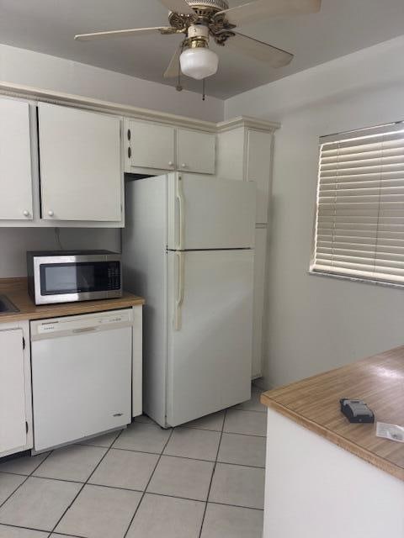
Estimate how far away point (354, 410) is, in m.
1.066
